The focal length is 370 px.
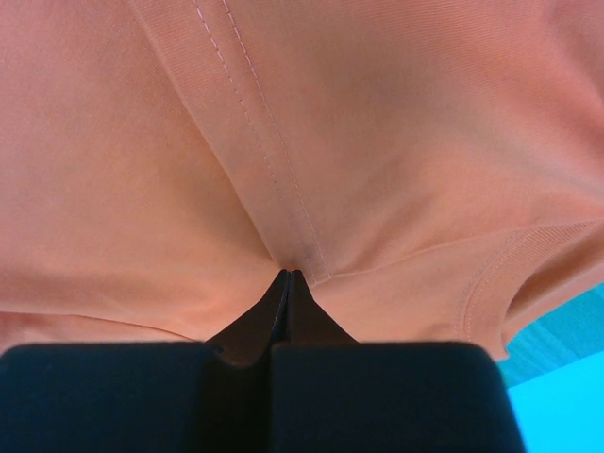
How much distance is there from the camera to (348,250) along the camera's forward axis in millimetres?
148

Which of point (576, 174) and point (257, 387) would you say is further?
point (576, 174)

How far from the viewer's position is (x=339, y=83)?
106 mm

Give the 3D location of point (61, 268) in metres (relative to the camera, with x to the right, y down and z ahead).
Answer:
(-0.090, 0.015, 0.137)

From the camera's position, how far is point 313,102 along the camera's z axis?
0.11 metres

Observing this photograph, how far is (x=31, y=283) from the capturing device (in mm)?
139

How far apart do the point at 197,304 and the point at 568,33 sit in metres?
0.16

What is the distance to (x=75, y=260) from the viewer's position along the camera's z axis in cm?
13.6

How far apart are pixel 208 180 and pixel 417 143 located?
70mm

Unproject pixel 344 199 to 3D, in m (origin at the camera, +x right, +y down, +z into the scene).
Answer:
(0.015, -0.011, 0.134)

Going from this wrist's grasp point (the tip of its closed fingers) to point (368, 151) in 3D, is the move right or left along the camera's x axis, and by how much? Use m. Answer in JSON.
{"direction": "right", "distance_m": 0.026}

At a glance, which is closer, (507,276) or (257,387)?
(257,387)

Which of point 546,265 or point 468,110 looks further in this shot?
point 546,265

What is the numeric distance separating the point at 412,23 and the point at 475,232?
0.280 ft

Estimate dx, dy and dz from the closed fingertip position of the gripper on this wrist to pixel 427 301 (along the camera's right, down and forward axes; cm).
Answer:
(6.6, 1.6, 3.3)

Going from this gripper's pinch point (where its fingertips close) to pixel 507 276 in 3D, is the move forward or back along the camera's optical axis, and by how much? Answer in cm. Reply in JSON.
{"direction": "forward", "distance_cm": 2.2}

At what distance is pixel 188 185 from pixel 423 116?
79 millimetres

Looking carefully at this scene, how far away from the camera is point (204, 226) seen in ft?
0.45

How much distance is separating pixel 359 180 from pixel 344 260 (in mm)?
37

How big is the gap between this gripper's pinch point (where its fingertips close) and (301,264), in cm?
0.8

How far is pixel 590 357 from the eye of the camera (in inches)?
9.91

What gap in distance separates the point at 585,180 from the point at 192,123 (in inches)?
5.41

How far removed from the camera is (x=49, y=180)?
0.12 m

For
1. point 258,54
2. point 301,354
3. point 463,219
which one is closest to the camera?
point 301,354

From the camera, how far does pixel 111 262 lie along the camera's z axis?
0.14 meters

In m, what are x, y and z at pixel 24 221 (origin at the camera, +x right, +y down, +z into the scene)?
(-0.095, -0.003, 0.126)

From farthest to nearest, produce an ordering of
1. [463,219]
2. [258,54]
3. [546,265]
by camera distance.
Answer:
[546,265]
[463,219]
[258,54]
